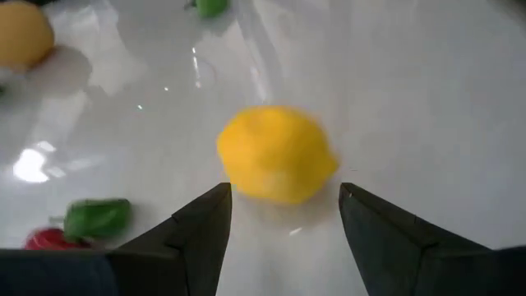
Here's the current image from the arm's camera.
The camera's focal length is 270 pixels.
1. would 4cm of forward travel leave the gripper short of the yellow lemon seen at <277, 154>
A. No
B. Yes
A
